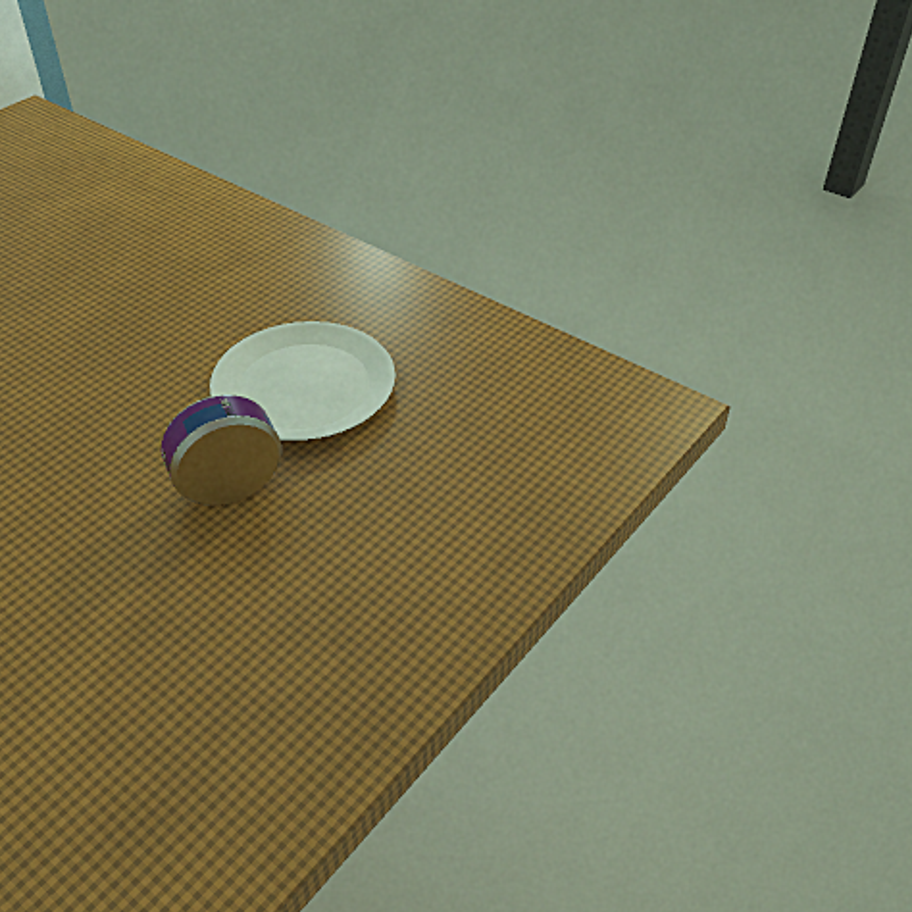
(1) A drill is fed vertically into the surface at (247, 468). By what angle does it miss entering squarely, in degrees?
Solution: 90
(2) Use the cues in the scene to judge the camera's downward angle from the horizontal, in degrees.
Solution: 44
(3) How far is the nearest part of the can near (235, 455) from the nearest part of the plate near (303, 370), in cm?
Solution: 2
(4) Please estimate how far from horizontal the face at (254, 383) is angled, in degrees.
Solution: 0
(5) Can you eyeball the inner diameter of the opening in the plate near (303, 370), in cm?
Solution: 15
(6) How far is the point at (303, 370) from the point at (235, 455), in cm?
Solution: 17
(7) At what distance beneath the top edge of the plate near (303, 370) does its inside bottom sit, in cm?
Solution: 1
